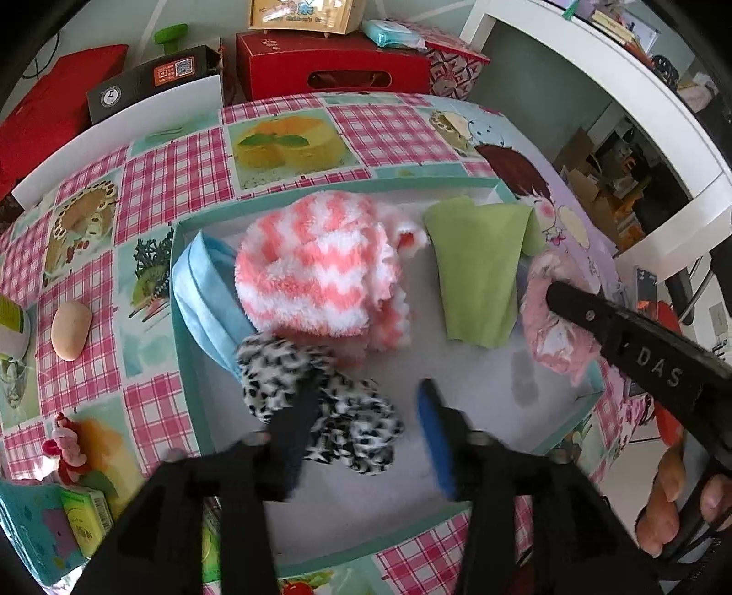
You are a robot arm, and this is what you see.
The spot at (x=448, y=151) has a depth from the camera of 282 millimeters.
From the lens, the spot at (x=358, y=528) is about 139 millimeters away.
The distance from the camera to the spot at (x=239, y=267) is 120 millimeters.
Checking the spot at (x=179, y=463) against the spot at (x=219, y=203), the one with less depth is the spot at (x=179, y=463).
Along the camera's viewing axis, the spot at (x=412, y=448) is 164 millimeters out.
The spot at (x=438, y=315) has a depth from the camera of 199 millimeters.
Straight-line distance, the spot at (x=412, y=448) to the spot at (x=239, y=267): 145 millimeters.
